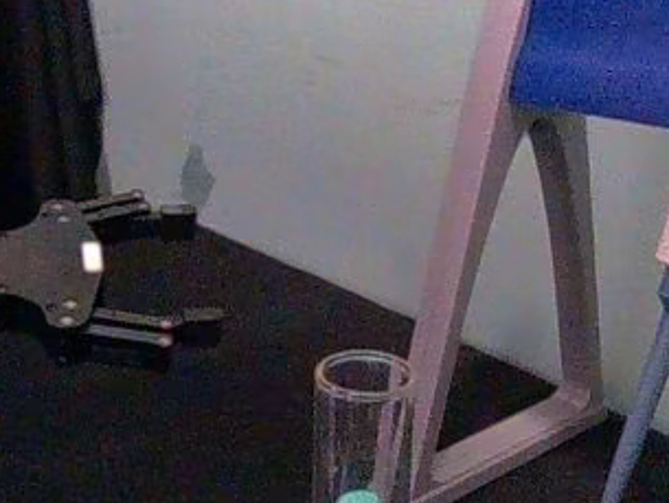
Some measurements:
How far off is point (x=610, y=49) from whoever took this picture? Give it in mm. 352
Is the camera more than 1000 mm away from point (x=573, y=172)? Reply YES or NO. NO
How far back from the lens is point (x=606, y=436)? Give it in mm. 501
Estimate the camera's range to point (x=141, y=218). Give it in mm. 437
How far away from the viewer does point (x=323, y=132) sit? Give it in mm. 705
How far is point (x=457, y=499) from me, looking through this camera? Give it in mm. 445
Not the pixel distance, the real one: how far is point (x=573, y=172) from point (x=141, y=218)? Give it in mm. 218
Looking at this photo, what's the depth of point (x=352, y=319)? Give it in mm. 661
